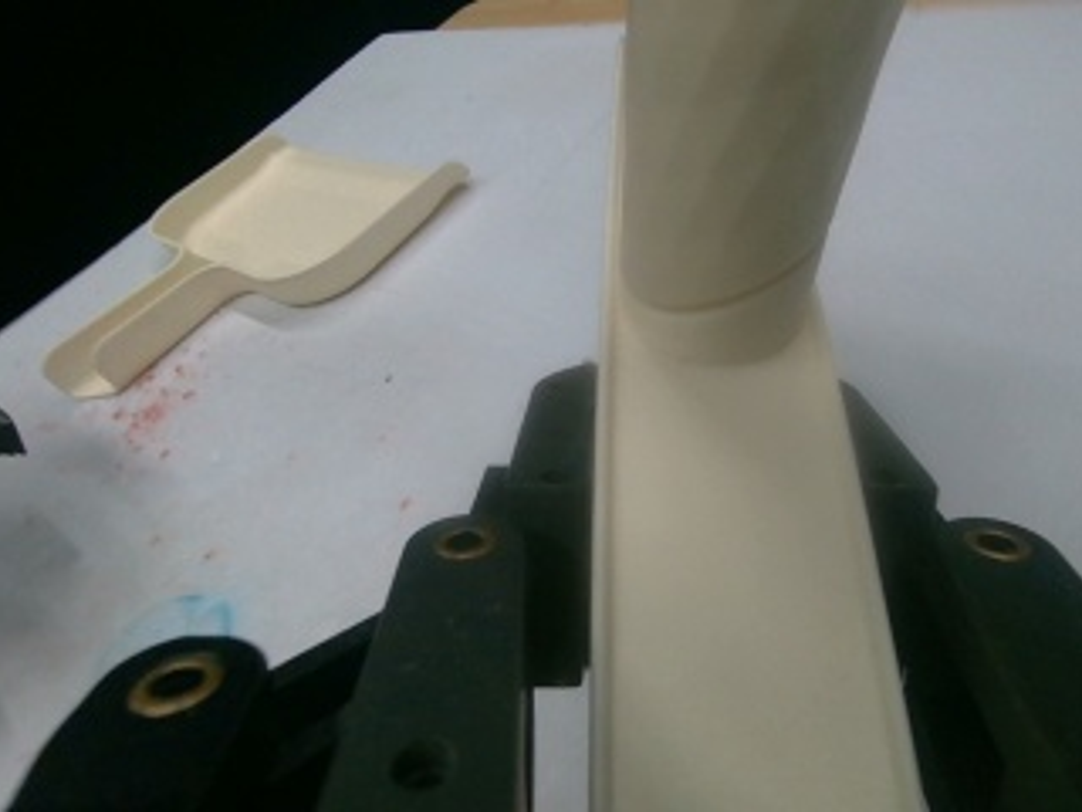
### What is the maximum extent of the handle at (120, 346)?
8.5 centimetres

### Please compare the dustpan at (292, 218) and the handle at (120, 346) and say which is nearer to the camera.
the handle

